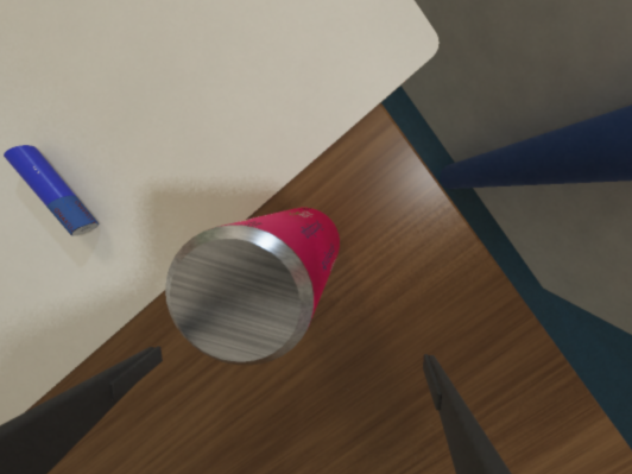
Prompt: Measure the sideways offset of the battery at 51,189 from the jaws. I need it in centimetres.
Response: About 19 centimetres to the left.

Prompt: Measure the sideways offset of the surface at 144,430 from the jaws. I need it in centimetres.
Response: About 17 centimetres to the left.

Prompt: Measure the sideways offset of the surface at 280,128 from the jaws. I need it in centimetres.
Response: About 4 centimetres to the left.

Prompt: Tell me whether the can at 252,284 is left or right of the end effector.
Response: Should be left.

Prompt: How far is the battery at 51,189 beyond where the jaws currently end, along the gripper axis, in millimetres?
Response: Estimated 120 millimetres.

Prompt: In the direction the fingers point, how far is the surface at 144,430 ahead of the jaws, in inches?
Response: 5 inches forward.

